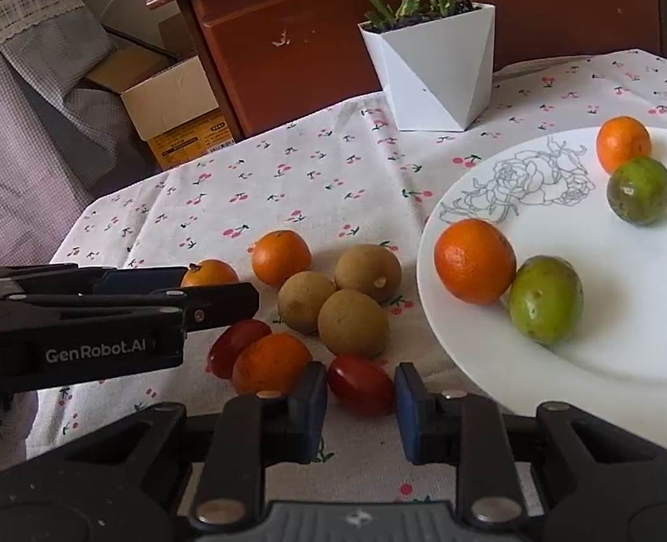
Q1. Depth reading at the red cherry tomato at (x=361, y=385)? Measure in meters.
A1. Close to 0.158m.

Q2. Can you tell me which is farther away, the point at (x=137, y=370) or the point at (x=654, y=89)?
A2. The point at (x=654, y=89) is more distant.

Q3. Does the point at (x=52, y=541) appear closer to the camera than the cherry-print tablecloth at (x=302, y=193) in this picture?
A3. yep

Q4. Between the point at (x=20, y=30) and the point at (x=653, y=331), which is nearer the lens?
A4. That's the point at (x=653, y=331).

Q5. What's the range from the camera to the point at (x=549, y=39)? Measure in meters.
A5. Around 0.357m.

Q6. distance from camera to the point at (x=110, y=179)? Measure in meters.
A6. Somewhere near 0.534m.

